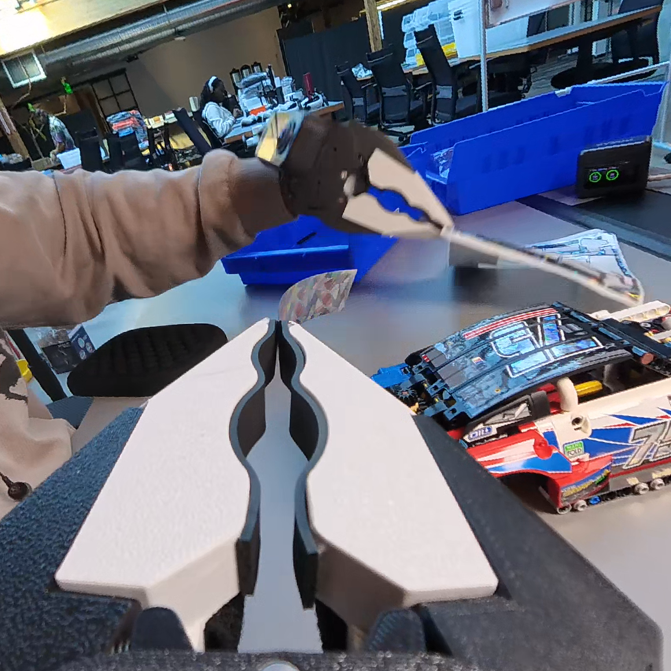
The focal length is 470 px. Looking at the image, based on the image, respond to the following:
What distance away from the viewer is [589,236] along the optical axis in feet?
1.734

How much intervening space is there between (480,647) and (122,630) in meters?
0.045

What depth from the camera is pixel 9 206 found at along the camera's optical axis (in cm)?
41.1

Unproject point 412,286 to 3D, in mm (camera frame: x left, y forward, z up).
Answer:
(-80, 548, 54)

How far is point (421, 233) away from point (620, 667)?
1.348 ft

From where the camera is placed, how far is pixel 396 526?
0.072 meters

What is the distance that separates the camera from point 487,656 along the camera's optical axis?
5.6cm

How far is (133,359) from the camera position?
0.491 metres

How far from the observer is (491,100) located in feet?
11.878

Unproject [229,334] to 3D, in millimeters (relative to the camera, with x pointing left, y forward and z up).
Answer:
(132, 545, 0)

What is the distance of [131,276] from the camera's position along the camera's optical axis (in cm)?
48.0

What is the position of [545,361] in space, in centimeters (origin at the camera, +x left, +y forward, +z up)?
(-10.5, 25.5, -1.5)

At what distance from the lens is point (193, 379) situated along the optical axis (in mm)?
101

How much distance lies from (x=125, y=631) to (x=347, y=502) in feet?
0.121

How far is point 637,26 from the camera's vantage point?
327.8 centimetres
